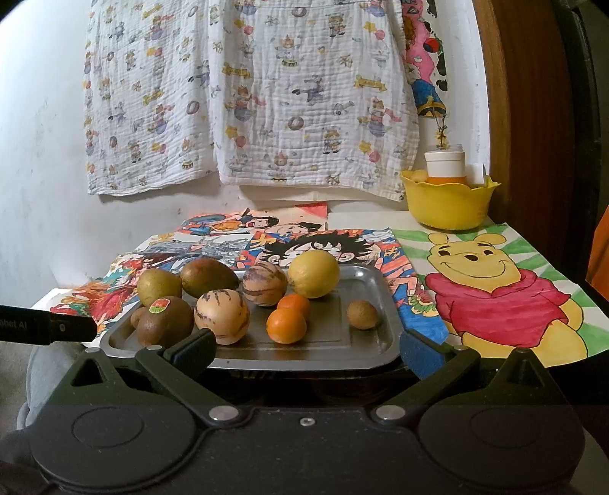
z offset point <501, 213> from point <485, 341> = 27 centimeters
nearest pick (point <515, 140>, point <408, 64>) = point <515, 140>
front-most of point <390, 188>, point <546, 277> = point <546, 277>
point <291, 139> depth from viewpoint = 61 centimeters
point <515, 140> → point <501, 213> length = 16 centimeters
